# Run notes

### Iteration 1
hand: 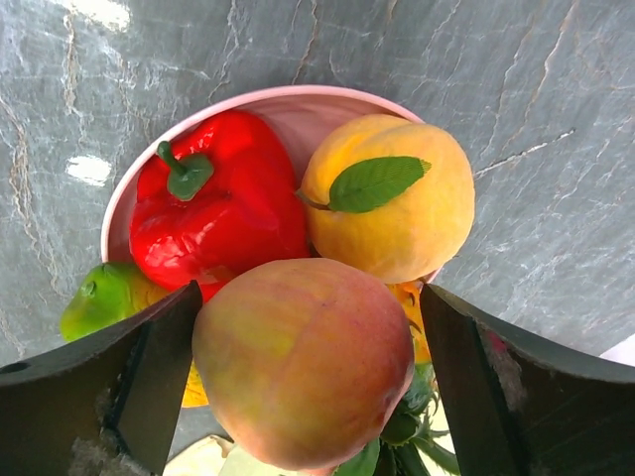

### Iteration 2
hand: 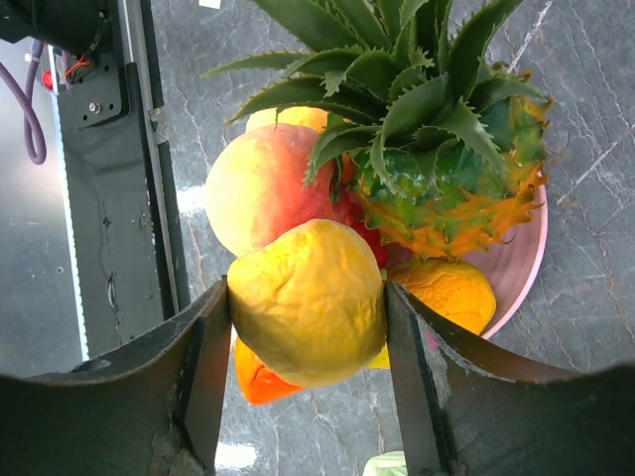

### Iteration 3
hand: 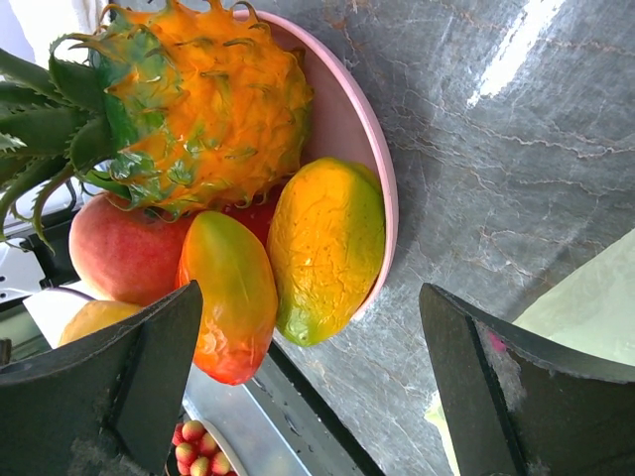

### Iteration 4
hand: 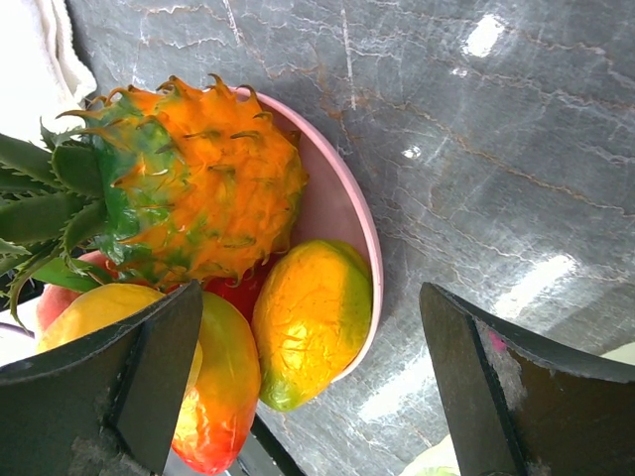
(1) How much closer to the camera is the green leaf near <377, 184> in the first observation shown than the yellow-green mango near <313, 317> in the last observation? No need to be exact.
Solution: 5 cm
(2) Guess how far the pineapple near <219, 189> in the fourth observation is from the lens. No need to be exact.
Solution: 16 cm
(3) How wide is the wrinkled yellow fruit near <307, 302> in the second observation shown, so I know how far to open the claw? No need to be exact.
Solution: 5 cm
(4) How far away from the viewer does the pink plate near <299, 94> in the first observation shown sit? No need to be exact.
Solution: 16 cm
